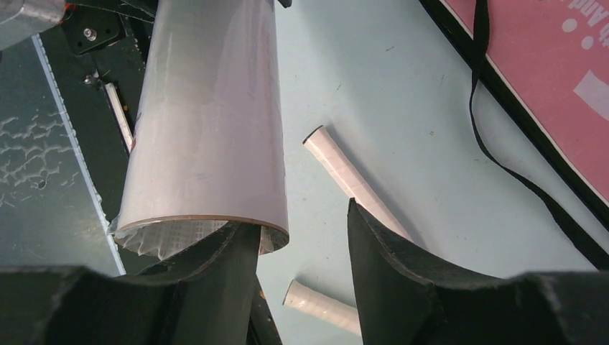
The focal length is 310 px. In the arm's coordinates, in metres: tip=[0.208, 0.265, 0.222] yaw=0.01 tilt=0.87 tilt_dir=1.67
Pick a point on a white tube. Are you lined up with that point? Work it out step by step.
White tube: at (305, 300)
Going straight down, the gripper lands at: (303, 207)
Error right in the picture ≈ -0.021 m
Error up in the picture ≈ -0.132 m
Picture right, in the arm's axes = (cos(yaw), sin(yaw)) = (cos(0.01), sin(0.01)) = (1.000, 0.010)
Picture up, in the arm's axes = (-sin(yaw), cos(yaw)) = (-0.010, 1.000)
Move = error right × picture right + error up × picture up = -0.021 × (1.000, 0.010) + (-0.132) × (-0.010, 1.000) = (-0.020, -0.132) m
Goal = tip + move = (0.208, 0.265) + (-0.020, -0.132) = (0.188, 0.133) m
Length of the move = √((-0.020)² + (-0.132)²) = 0.134 m
Lined up (within 0.02 m)? 0.134 ≥ 0.02, so no
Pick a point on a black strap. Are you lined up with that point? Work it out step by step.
Black strap: at (582, 241)
Going straight down, the gripper lands at: (303, 207)
Error right in the picture ≈ 0.278 m
Error up in the picture ≈ -0.064 m
Picture right, in the arm's axes = (cos(yaw), sin(yaw)) = (cos(0.01), sin(0.01)) = (1.000, 0.010)
Picture up, in the arm's axes = (-sin(yaw), cos(yaw)) = (-0.010, 1.000)
Move = error right × picture right + error up × picture up = 0.278 × (1.000, 0.010) + (-0.064) × (-0.010, 1.000) = (0.279, -0.061) m
Goal = tip + move = (0.208, 0.265) + (0.279, -0.061) = (0.487, 0.204) m
Length of the move = √(0.279² + (-0.061)²) = 0.286 m
Lined up (within 0.02 m)? 0.286 ≥ 0.02, so no
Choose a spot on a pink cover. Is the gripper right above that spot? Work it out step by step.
Pink cover: at (549, 49)
Going straight down, the gripper lands at: (303, 207)
Error right in the picture ≈ 0.221 m
Error up in the picture ≈ 0.132 m
Picture right, in the arm's axes = (cos(yaw), sin(yaw)) = (cos(0.01), sin(0.01)) = (1.000, 0.010)
Picture up, in the arm's axes = (-sin(yaw), cos(yaw)) = (-0.010, 1.000)
Move = error right × picture right + error up × picture up = 0.221 × (1.000, 0.010) + 0.132 × (-0.010, 1.000) = (0.220, 0.134) m
Goal = tip + move = (0.208, 0.265) + (0.220, 0.134) = (0.428, 0.399) m
Length of the move = √(0.220² + 0.134²) = 0.258 m
Lined up (within 0.02 m)? 0.258 ≥ 0.02, so no
